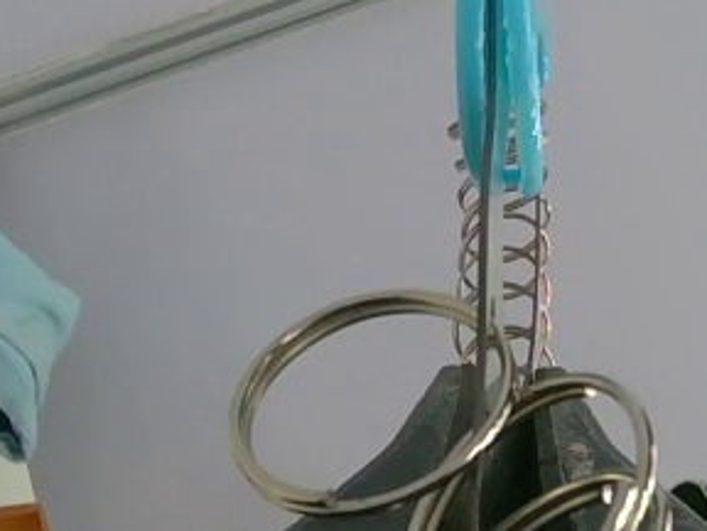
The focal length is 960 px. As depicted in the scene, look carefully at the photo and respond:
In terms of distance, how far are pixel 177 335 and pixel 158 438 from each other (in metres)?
0.09

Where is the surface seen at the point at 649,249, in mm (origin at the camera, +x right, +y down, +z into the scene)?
(256, -14, 805)

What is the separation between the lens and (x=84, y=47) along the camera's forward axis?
2.963 ft

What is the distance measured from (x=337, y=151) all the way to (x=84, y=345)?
0.896 feet

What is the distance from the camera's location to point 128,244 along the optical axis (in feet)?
2.90

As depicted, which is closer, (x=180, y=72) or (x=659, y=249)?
(x=659, y=249)

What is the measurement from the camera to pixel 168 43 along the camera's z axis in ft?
2.97

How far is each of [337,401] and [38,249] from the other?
303mm

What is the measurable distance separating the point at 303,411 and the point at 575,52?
403mm

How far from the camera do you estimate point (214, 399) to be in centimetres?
83.3

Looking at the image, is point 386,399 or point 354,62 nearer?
point 386,399

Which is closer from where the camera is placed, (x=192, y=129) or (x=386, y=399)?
(x=386, y=399)

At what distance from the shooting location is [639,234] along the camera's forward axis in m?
0.81

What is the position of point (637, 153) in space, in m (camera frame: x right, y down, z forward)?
(0.252, -0.100, 0.829)

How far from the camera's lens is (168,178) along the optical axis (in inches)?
35.25

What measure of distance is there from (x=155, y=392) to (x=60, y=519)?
12.5 cm

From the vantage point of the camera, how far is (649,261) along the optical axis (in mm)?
802

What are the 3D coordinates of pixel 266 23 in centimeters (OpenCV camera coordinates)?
(-7.7, -22.1, 90.1)

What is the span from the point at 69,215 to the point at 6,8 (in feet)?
0.60

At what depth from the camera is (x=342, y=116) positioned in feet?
2.90

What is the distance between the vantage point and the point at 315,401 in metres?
0.82
